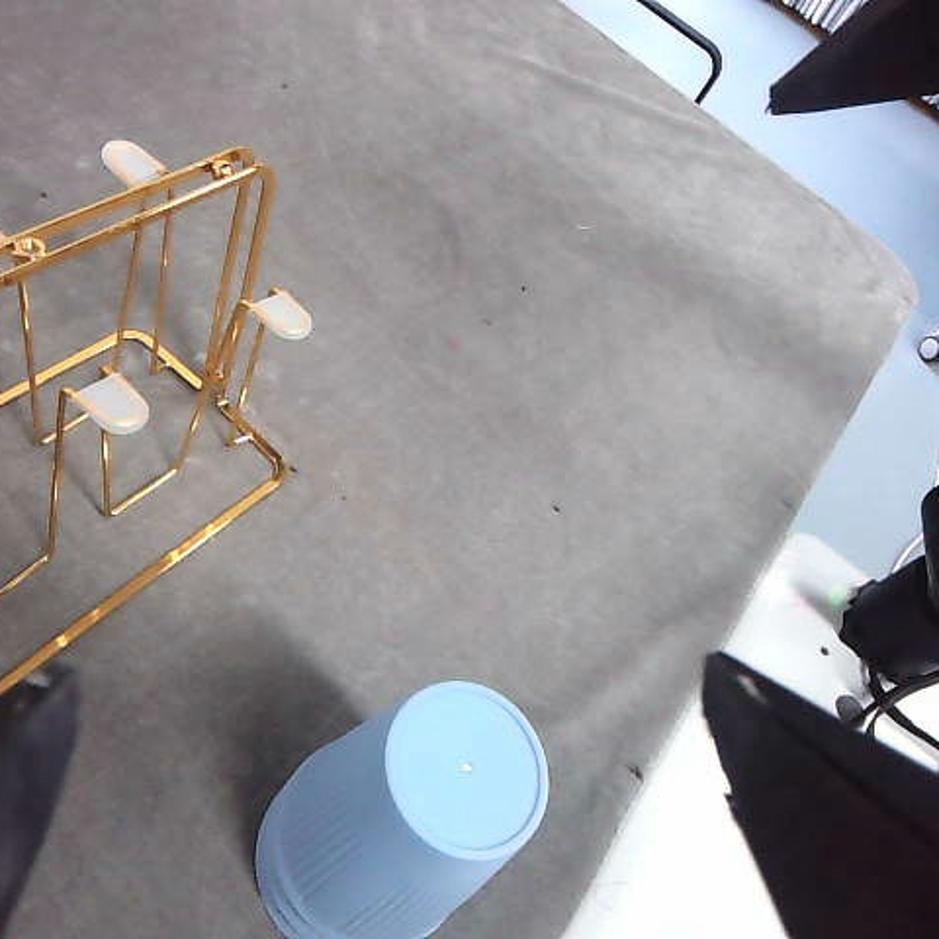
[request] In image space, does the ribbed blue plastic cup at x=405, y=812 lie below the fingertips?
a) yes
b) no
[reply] a)
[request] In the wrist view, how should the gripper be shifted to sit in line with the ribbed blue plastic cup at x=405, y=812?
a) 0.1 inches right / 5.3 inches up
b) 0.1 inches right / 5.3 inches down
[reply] b)
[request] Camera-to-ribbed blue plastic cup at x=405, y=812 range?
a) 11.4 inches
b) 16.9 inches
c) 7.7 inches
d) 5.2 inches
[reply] a)
